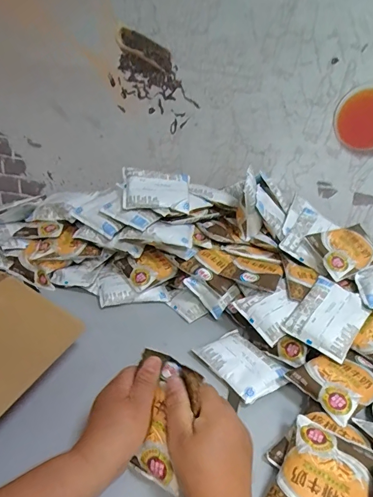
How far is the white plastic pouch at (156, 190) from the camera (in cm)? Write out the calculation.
Opposite edges: (122, 188), (188, 192)
True size ~ 12.1 cm
Size in the image = sqrt((188 - 122)**2 + (192 - 188)**2) = 66 px
Focal length ~ 380 px
Depth = focal length * true size / size in the image = 380 * 12.1 / 66 = 69.7 cm
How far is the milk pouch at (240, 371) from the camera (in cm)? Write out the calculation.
Opposite edges: (192, 351), (287, 382)
True size ~ 15.1 cm
Size in the image = sqrt((287 - 192)**2 + (382 - 351)**2) = 100 px
Depth = focal length * true size / size in the image = 380 * 15.1 / 100 = 57.4 cm
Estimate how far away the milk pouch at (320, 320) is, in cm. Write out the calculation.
Opposite edges: (298, 304), (355, 337)
True size ~ 10.1 cm
Size in the image = sqrt((355 - 298)**2 + (337 - 304)**2) = 66 px
Depth = focal length * true size / size in the image = 380 * 10.1 / 66 = 58.2 cm
